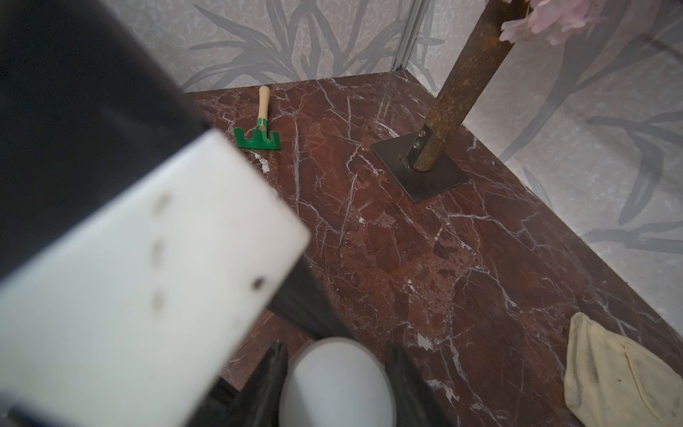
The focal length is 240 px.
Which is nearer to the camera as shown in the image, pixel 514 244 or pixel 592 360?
pixel 592 360

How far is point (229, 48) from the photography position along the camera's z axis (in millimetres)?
519

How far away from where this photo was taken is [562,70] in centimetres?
41.7

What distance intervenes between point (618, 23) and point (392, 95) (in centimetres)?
36.1

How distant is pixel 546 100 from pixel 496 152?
0.404 feet

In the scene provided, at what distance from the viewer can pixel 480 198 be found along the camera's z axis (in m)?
0.442

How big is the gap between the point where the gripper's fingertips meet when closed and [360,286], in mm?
230

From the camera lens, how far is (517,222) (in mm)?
423

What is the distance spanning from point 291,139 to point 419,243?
28.5 cm

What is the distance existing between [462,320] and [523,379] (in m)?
0.085

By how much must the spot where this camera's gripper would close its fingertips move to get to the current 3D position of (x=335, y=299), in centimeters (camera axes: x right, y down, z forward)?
(0.2, 4.8, 21.0)

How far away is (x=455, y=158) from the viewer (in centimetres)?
49.4

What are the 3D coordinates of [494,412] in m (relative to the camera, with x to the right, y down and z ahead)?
(0.178, 0.203, 0.265)

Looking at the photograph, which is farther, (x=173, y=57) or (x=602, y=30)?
(x=173, y=57)

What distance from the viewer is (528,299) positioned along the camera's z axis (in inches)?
13.63

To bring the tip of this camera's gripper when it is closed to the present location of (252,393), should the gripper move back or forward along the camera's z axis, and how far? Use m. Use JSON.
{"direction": "back", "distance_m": 0.027}

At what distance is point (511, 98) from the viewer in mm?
496

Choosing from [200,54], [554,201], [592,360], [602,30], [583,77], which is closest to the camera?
[592,360]

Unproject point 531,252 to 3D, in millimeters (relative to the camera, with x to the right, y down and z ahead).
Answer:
(324, 56, 393)

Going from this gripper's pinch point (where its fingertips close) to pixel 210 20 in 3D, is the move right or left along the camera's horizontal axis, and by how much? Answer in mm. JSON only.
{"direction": "left", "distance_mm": 242}

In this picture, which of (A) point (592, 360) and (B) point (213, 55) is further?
(B) point (213, 55)

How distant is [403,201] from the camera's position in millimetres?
410

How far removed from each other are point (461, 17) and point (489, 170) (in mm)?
334

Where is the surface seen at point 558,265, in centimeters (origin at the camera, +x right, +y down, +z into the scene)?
(36.1, 7.6, 38.5)

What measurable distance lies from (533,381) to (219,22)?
74.3cm

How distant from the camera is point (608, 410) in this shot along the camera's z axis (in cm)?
27.7

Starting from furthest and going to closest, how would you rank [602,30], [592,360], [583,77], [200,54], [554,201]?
[200,54]
[554,201]
[583,77]
[602,30]
[592,360]
